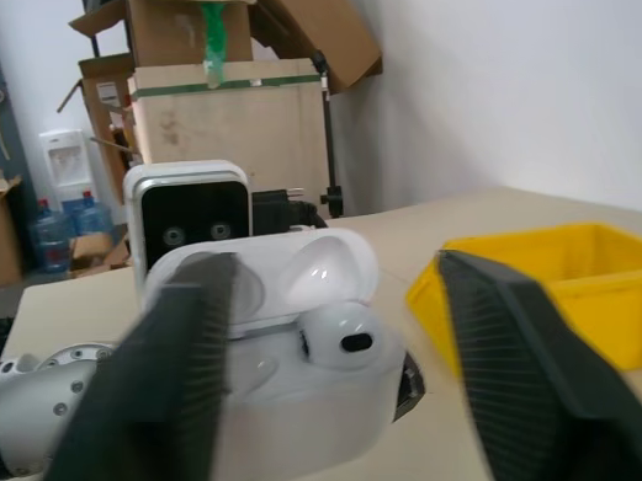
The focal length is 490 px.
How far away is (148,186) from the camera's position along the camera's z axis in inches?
7.36

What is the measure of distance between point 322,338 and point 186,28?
40.84 inches

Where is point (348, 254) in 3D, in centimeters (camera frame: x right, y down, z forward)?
(0.6, 0.3, 11.4)

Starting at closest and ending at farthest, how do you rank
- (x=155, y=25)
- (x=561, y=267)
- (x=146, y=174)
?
(x=146, y=174) → (x=561, y=267) → (x=155, y=25)

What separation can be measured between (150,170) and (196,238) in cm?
3.3

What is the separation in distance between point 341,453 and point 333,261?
0.044 m

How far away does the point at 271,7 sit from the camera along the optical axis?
114.3 centimetres

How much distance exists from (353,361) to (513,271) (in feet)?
0.127

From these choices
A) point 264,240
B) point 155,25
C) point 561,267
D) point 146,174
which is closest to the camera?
point 264,240

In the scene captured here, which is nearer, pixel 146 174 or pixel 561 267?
pixel 146 174

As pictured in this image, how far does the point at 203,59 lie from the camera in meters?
1.033

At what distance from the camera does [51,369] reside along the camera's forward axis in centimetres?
24.1

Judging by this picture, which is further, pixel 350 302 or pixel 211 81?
pixel 211 81

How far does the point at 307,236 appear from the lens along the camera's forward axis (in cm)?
11.5

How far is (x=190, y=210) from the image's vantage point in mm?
197

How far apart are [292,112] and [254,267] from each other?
1.103 metres

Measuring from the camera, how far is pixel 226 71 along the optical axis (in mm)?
1061

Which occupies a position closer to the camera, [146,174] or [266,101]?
[146,174]

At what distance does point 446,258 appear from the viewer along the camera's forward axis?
102mm

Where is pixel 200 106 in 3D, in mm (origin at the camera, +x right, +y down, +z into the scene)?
(-262, -292, 1048)

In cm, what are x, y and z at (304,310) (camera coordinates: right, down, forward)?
(-0.4, 1.6, 11.1)

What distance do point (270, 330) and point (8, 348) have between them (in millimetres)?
512

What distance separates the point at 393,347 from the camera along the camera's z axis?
0.108 metres
